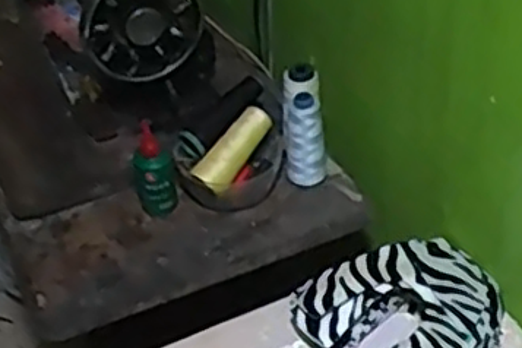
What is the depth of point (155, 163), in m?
0.945
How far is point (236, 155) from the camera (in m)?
0.973
